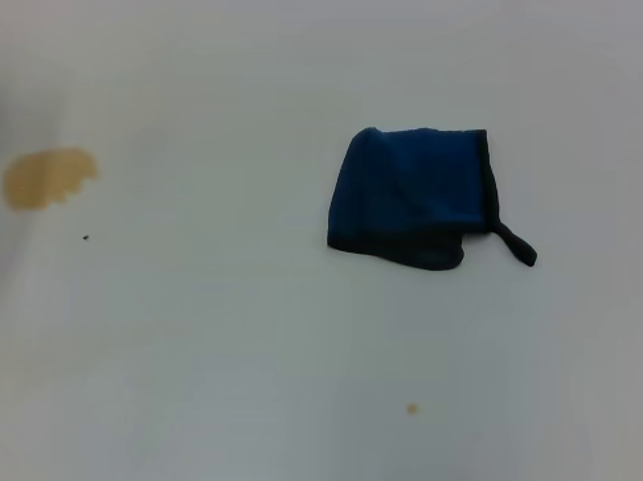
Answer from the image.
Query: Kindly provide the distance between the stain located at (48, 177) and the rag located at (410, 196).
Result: 10.9 in.
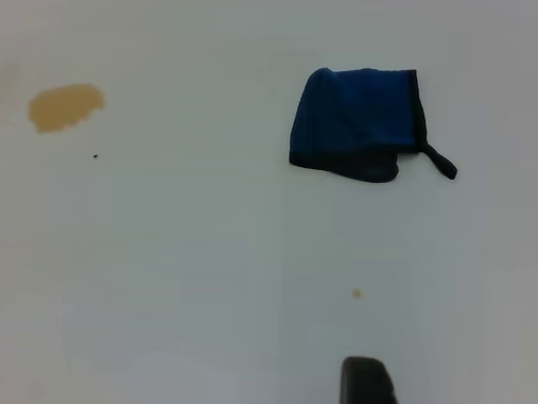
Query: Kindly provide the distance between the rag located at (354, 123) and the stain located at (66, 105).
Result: 10.9 in.
